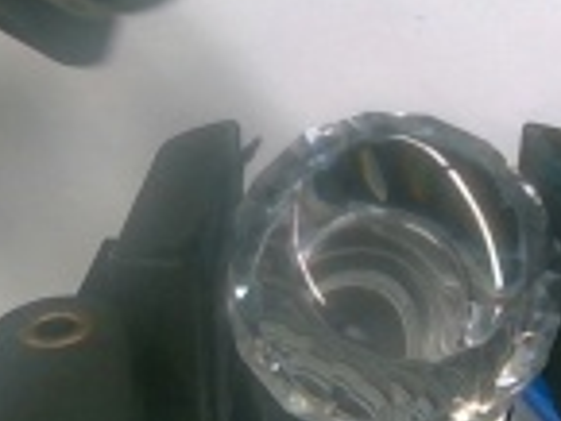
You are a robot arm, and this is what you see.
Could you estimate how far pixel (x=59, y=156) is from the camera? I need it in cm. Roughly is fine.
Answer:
33 centimeters.
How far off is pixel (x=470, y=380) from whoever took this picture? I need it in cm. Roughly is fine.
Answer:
8 centimeters.
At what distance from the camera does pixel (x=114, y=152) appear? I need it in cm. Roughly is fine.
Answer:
33 centimeters.
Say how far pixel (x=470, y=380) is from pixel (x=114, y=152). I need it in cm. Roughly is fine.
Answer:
26 centimeters.
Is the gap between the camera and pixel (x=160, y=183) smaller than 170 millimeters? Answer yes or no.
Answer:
Yes.
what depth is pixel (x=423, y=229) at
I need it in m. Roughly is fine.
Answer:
0.09 meters.
